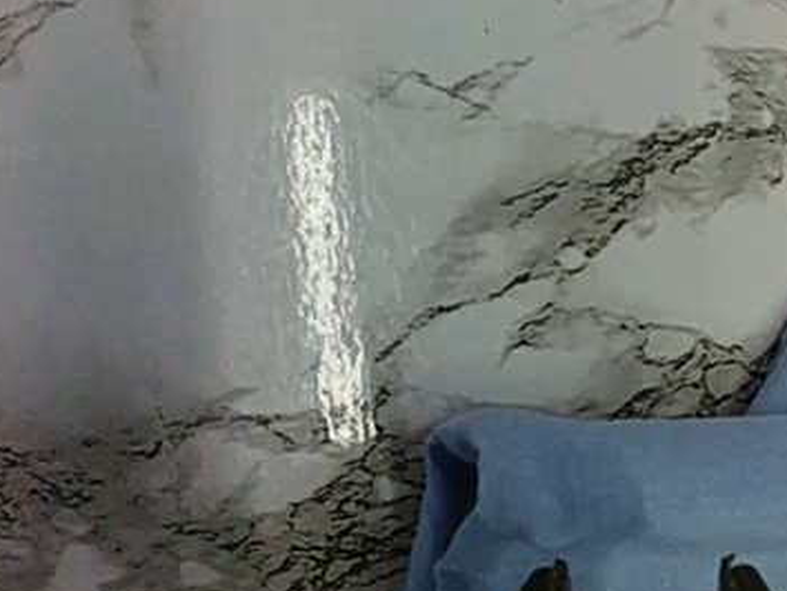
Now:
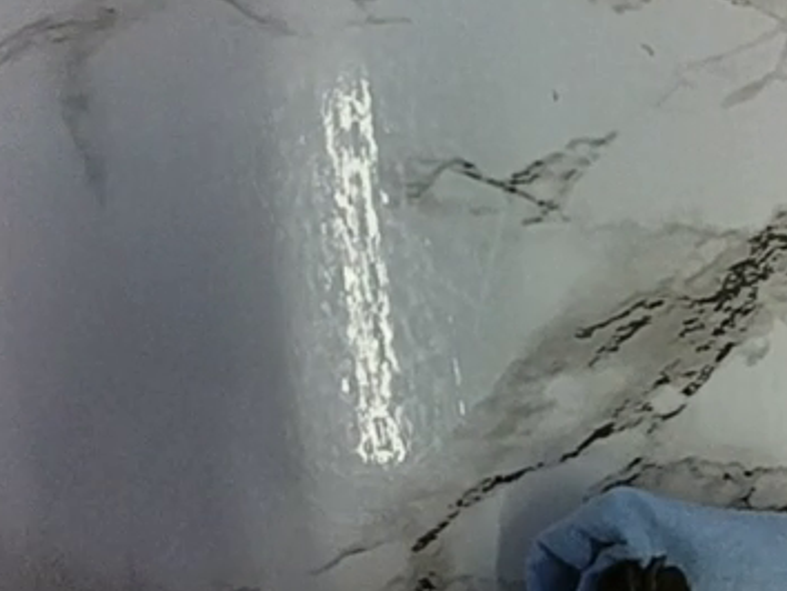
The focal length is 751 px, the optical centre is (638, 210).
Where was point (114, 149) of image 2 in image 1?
[168, 56]
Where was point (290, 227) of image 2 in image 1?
[294, 114]
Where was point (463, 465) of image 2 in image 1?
[414, 296]
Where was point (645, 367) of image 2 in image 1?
[554, 232]
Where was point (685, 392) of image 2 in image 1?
[587, 254]
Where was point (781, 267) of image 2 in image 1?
[664, 165]
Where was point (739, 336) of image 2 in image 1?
[630, 215]
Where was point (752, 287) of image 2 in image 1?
[640, 178]
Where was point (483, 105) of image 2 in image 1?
[434, 34]
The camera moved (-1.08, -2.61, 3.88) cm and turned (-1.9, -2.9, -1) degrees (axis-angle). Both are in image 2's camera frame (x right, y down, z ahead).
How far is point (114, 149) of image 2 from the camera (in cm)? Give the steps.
In image 1: (168, 56)
Lens distortion: too large to triangulate
Depth ≈ 8.3 cm
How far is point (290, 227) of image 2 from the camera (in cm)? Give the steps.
In image 1: (294, 114)
Lens distortion: too large to triangulate
Depth ≈ 9.5 cm
